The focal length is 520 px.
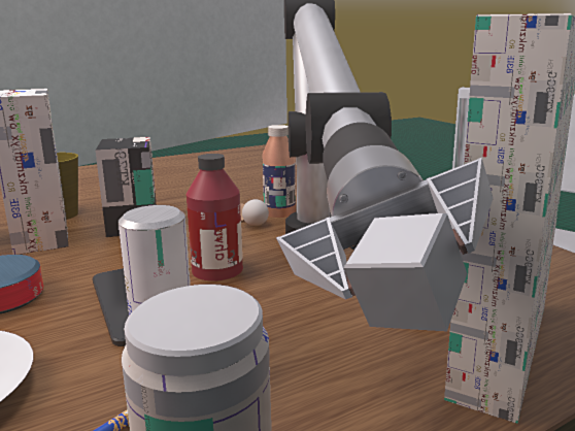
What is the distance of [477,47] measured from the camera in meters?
0.32

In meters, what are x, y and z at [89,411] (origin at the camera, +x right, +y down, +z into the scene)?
(-0.151, 0.150, 0.418)

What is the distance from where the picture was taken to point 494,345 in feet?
1.24

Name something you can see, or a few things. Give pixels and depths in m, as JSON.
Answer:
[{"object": "box", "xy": [517, 211], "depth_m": 0.340}]

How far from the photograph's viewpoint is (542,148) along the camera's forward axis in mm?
320

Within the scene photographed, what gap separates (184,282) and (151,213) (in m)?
0.06

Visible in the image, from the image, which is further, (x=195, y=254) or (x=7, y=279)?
(x=195, y=254)

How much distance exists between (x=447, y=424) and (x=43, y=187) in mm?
564

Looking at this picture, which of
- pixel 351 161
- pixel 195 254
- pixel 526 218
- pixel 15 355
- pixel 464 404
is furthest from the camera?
pixel 195 254

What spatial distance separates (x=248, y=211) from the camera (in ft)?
2.53

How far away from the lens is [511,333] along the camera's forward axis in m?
0.37

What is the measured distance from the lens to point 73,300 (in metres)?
0.59

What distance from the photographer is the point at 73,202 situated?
0.84 meters

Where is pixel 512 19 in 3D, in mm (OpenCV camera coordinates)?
(138, -121, 307)

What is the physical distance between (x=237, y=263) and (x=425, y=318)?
426 millimetres

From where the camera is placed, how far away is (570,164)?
140.3cm

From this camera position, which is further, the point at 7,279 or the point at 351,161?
the point at 7,279

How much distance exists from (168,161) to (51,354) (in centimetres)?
74.7
